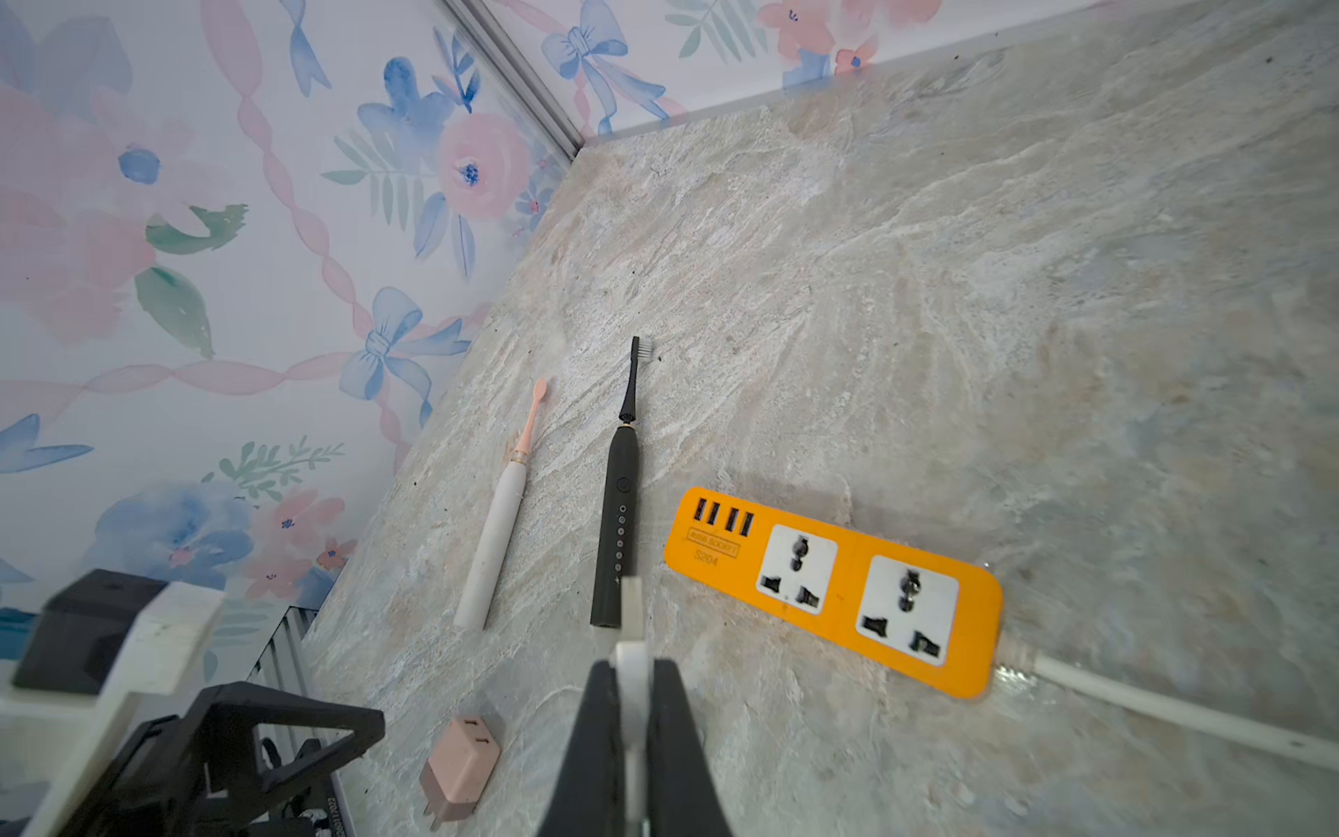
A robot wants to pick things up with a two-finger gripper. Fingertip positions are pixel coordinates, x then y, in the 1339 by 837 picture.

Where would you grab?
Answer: [[794, 649], [831, 511]]

